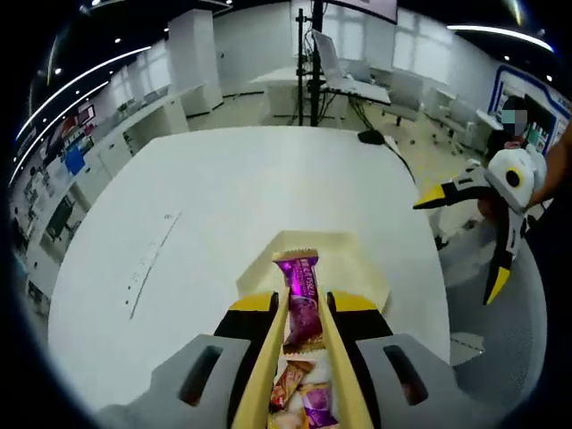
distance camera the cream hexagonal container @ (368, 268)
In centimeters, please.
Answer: 27.1 cm.
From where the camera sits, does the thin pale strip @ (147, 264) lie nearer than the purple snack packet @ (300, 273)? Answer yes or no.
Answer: No.
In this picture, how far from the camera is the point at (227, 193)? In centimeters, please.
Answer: 42.5 cm.
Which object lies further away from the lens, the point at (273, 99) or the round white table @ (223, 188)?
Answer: The point at (273, 99).
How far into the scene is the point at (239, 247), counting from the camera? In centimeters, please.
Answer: 32.8 cm.
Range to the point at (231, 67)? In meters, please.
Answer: 3.227 m.
